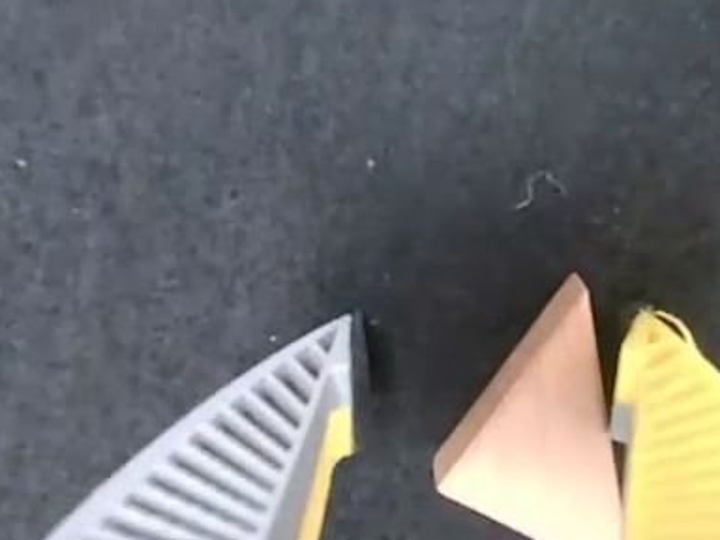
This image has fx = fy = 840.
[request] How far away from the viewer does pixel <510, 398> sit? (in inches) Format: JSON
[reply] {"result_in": 4.9}
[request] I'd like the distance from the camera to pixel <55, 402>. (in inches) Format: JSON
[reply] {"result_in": 6.1}
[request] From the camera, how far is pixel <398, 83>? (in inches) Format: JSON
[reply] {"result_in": 5.3}
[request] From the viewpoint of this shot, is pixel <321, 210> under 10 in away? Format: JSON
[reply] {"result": true}
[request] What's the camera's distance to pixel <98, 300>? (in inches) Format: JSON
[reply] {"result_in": 5.9}
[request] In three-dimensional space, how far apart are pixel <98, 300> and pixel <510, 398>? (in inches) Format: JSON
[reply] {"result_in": 2.8}
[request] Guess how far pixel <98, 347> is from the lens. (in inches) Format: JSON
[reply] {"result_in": 5.9}
